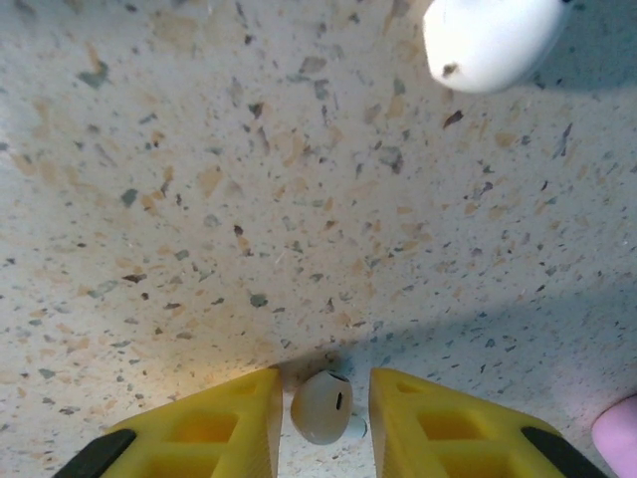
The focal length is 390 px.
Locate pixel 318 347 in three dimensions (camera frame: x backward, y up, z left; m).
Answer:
(-0.090, -0.024, 0.000)

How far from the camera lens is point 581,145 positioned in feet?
0.250

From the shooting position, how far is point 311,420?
9.0 cm

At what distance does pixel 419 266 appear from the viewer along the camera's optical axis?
84mm

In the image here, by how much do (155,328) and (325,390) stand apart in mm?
41

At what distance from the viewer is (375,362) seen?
10.0cm

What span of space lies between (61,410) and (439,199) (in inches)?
3.44

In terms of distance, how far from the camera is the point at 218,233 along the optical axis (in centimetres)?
6.5

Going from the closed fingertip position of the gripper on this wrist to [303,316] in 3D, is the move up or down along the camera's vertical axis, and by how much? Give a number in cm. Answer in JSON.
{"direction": "up", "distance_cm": 1.9}

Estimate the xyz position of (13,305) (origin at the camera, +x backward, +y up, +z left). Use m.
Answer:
(-0.063, -0.010, 0.050)

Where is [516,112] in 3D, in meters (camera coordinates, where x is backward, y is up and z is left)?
(-0.067, 0.023, -0.034)

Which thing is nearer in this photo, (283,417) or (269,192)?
(269,192)

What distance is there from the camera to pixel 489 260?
0.089 meters

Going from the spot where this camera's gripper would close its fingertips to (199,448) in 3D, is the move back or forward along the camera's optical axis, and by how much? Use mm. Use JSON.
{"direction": "back", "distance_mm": 34}

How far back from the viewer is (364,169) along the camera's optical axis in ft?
0.216

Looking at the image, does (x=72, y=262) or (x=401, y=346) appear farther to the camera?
(x=401, y=346)

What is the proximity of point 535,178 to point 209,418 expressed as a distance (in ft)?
0.258

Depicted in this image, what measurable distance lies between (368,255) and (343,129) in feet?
0.088

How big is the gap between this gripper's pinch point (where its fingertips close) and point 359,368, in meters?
0.011

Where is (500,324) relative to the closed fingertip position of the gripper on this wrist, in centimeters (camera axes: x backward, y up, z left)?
(-1.2, 1.3, -4.8)

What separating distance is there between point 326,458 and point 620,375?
121mm

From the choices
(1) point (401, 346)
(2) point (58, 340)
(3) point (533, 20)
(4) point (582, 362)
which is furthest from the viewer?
(4) point (582, 362)

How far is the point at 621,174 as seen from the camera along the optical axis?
3.32 inches

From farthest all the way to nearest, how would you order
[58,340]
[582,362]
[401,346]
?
[582,362]
[401,346]
[58,340]

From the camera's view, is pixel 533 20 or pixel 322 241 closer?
pixel 533 20

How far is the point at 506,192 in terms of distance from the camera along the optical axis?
78 mm

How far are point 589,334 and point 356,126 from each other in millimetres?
113
